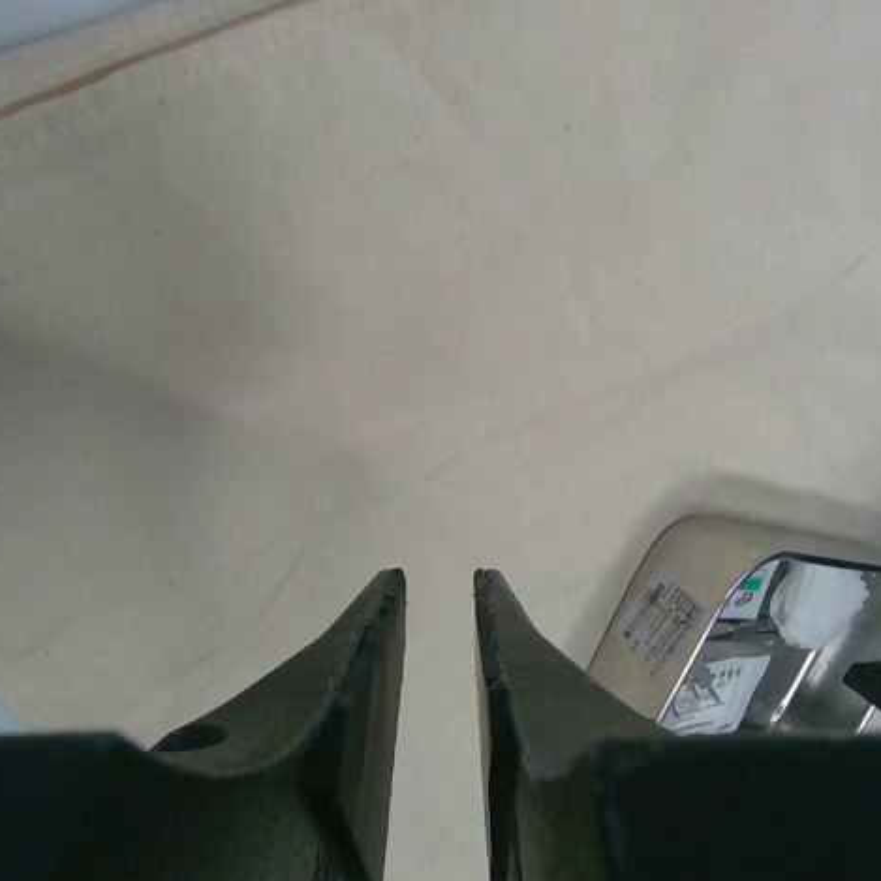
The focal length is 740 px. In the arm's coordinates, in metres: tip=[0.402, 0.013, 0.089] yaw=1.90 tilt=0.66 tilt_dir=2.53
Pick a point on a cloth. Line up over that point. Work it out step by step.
Cloth: at (271, 305)
Where the gripper would land: (308, 442)
Offset right in the image: about -0.007 m
Offset up in the image: about 0.039 m
Image right, in the arm's axes = (cos(yaw), sin(yaw)) = (cos(1.90), sin(1.90)) = (-0.323, 0.946)
Image up, in the arm's axes = (-sin(yaw), cos(yaw)) = (-0.946, -0.323)
Move = offset right * image right + offset up * image up = -0.007 * (-0.323, 0.946) + 0.039 * (-0.946, -0.323) = (-0.035, -0.019) m
New position = tip + move = (0.402, 0.013) + (-0.035, -0.019) = (0.367, -0.006) m
Length of the move = sqrt((-0.035)^2 + (-0.019)^2) = 0.040 m
Already lined up (within 0.02 m)? 0.040 >= 0.02, so no
